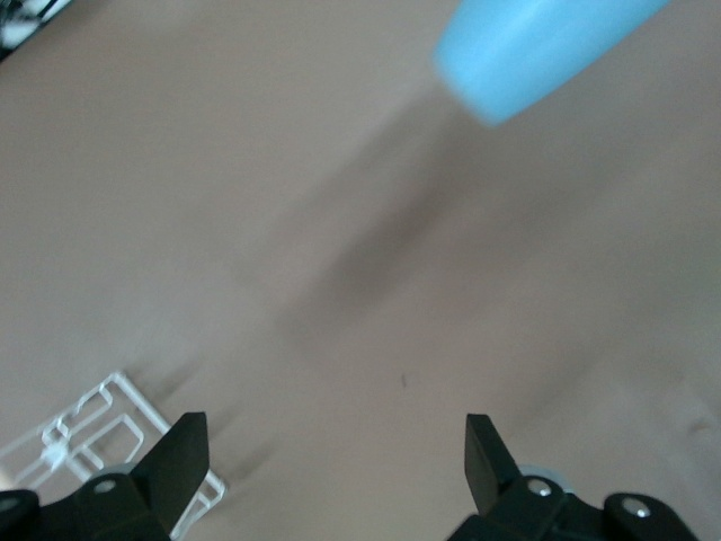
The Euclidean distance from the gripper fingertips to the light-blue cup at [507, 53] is 27.3 cm.
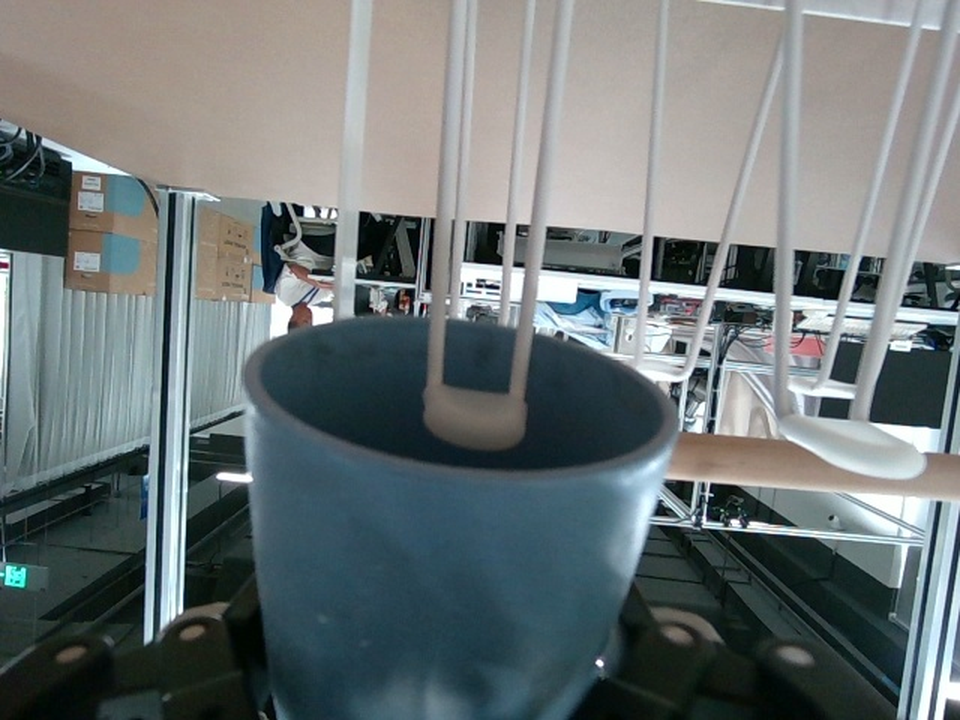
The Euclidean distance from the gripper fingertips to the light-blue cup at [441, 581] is 9.0 cm.
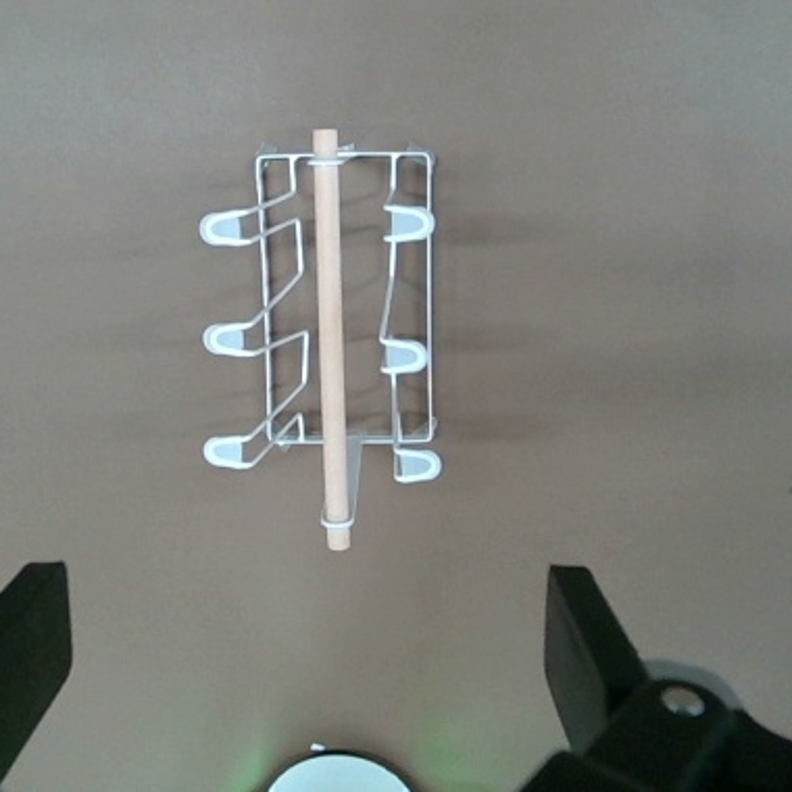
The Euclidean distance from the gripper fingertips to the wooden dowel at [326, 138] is 31.8 cm.
